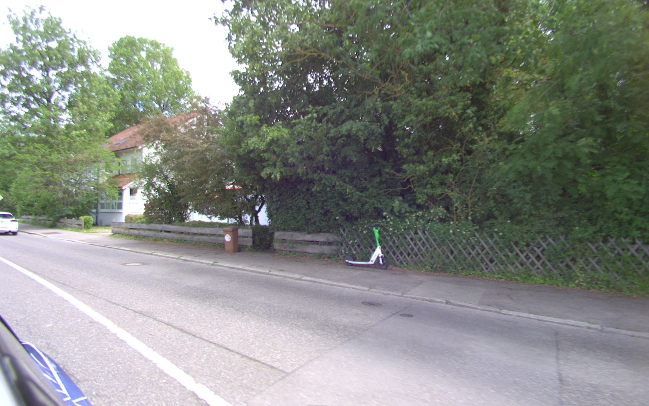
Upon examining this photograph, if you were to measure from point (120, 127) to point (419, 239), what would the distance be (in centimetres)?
4776

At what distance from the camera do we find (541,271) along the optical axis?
23.3 feet

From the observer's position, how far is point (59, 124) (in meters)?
27.0

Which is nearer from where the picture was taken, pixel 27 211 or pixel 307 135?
pixel 307 135

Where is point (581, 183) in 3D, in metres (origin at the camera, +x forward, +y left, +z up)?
(7.00, -5.45, 0.37)

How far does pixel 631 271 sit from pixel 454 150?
4.49 m

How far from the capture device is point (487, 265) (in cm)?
769

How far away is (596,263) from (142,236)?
1829 centimetres

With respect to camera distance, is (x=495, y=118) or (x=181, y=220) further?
(x=181, y=220)

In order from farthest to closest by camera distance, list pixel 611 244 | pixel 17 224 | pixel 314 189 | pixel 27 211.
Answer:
pixel 27 211 → pixel 17 224 → pixel 314 189 → pixel 611 244

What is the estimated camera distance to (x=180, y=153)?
44.8ft

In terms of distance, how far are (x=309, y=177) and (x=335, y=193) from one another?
0.90 meters

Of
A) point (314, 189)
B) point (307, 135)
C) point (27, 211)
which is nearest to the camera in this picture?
point (307, 135)

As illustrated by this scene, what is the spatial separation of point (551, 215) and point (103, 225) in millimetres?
35942

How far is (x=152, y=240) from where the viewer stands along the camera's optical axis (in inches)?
650

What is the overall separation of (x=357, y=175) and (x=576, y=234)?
17.5 ft

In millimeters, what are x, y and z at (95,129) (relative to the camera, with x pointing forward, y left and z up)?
(29452, 19558, 6141)

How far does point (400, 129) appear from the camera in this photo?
30.9 feet

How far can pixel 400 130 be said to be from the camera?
34.2ft

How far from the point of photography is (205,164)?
12168 mm

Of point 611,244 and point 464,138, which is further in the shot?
point 464,138

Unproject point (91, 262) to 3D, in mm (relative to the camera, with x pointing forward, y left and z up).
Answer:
(10330, 6975, -1786)

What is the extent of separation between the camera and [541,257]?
7.11 m
